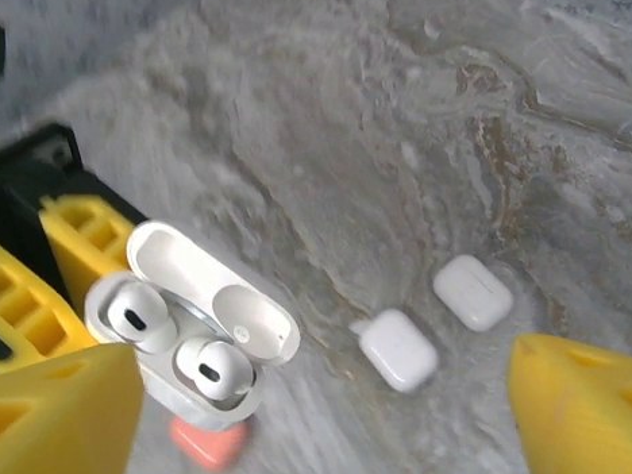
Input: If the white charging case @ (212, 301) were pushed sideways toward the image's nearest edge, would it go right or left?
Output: Left
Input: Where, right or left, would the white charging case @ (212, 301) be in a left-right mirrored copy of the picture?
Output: Right
